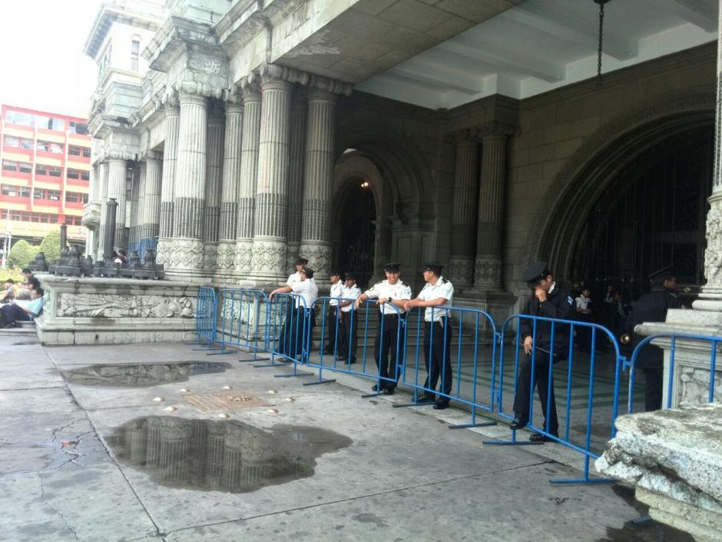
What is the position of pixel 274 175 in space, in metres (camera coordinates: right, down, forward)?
(-1.76, -1.94, 11.80)

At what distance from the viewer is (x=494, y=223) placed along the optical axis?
1442cm

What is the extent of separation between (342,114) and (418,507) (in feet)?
39.7

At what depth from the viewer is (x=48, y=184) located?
6700cm

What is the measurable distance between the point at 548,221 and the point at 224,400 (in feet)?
31.9

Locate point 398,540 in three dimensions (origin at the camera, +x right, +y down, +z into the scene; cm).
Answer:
(20, 146, 314)

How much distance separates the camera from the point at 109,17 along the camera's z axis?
26.2m

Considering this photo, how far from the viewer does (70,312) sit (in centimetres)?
1077

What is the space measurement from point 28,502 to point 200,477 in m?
1.02

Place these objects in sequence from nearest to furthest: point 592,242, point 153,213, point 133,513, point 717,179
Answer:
1. point 133,513
2. point 717,179
3. point 592,242
4. point 153,213

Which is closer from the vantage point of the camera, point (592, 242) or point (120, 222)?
point (592, 242)

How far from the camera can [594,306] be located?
1373 centimetres

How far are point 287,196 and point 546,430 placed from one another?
8.32m

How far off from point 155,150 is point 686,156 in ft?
51.6

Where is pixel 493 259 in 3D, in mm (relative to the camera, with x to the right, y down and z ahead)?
(3272, -285, 14312)

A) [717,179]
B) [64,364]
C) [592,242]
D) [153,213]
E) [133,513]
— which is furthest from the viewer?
[153,213]

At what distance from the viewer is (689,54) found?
11.0 m

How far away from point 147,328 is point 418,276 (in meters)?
7.23

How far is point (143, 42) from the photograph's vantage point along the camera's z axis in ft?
87.1

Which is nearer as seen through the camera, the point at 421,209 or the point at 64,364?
the point at 64,364

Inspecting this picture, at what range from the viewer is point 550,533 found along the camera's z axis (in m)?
3.29

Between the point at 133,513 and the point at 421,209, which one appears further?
the point at 421,209

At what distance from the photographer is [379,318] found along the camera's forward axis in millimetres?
7562
